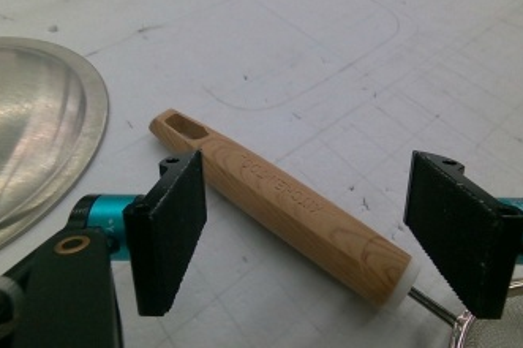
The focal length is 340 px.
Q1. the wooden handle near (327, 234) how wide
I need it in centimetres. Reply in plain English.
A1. Somewhere near 2.0 centimetres.

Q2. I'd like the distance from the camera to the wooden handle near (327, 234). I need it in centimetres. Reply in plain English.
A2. 11.5 centimetres or so.

